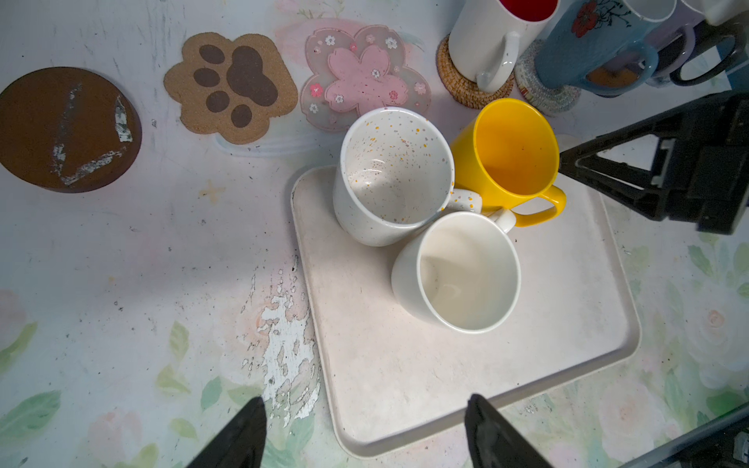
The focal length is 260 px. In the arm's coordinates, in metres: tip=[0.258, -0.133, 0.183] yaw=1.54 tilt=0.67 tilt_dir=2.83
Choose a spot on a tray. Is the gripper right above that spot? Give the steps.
Tray: at (404, 371)
Spot straight below the gripper: (330, 333)
Gap right in the picture ≈ 0.076 m
Gap up in the picture ≈ -0.037 m
Picture right, in the arm's axes = (cos(yaw), sin(yaw)) = (cos(1.54), sin(1.54)) = (0.031, 1.000)
Picture up, in the arm's axes = (-sin(yaw), cos(yaw)) = (-1.000, 0.031)
Move = gap right · picture right + gap up · picture up = 0.076 · (0.031, 1.000) + (-0.037) · (-1.000, 0.031) = (0.039, 0.075) m
New position = tip + move = (0.258, -0.133) + (0.039, 0.075) = (0.297, -0.058) m
Distance to move = √(0.039² + 0.075²) = 0.085 m
Lined up (within 0.02 m)? 0.085 ≥ 0.02, so no
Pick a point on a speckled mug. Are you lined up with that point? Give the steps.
Speckled mug: at (393, 190)
Spot straight below the gripper: (330, 333)
Gap right in the picture ≈ 0.064 m
Gap up in the picture ≈ 0.139 m
Picture right, in the arm's axes = (cos(yaw), sin(yaw)) = (cos(1.54), sin(1.54)) = (0.031, 1.000)
Picture up, in the arm's axes = (-sin(yaw), cos(yaw)) = (-1.000, 0.031)
Move = gap right · picture right + gap up · picture up = 0.064 · (0.031, 1.000) + 0.139 · (-1.000, 0.031) = (-0.137, 0.068) m
New position = tip + move = (0.258, -0.133) + (-0.137, 0.068) = (0.121, -0.065) m
Distance to move = √((-0.137)² + 0.068²) = 0.153 m
Lined up (within 0.02 m)? 0.153 ≥ 0.02, so no
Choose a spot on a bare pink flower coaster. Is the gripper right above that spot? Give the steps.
Bare pink flower coaster: at (362, 78)
Spot straight below the gripper: (330, 333)
Gap right in the picture ≈ 0.031 m
Gap up in the picture ≈ 0.267 m
Picture right, in the arm's axes = (cos(yaw), sin(yaw)) = (cos(1.54), sin(1.54)) = (0.031, 1.000)
Picture up, in the arm's axes = (-sin(yaw), cos(yaw)) = (-1.000, 0.031)
Move = gap right · picture right + gap up · picture up = 0.031 · (0.031, 1.000) + 0.267 · (-1.000, 0.031) = (-0.266, 0.039) m
New position = tip + move = (0.258, -0.133) + (-0.266, 0.039) = (-0.008, -0.094) m
Distance to move = √((-0.266)² + 0.039²) = 0.269 m
Lined up (within 0.02 m)? 0.269 ≥ 0.02, so no
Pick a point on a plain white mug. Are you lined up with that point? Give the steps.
Plain white mug: at (497, 26)
Spot straight below the gripper: (330, 333)
Gap right in the picture ≈ 0.153 m
Gap up in the picture ≈ 0.282 m
Picture right, in the arm's axes = (cos(yaw), sin(yaw)) = (cos(1.54), sin(1.54)) = (0.031, 1.000)
Picture up, in the arm's axes = (-sin(yaw), cos(yaw)) = (-1.000, 0.031)
Move = gap right · picture right + gap up · picture up = 0.153 · (0.031, 1.000) + 0.282 · (-1.000, 0.031) = (-0.277, 0.162) m
New position = tip + move = (0.258, -0.133) + (-0.277, 0.162) = (-0.019, 0.029) m
Distance to move = √((-0.277)² + 0.162²) = 0.321 m
Lined up (within 0.02 m)? 0.321 ≥ 0.02, so no
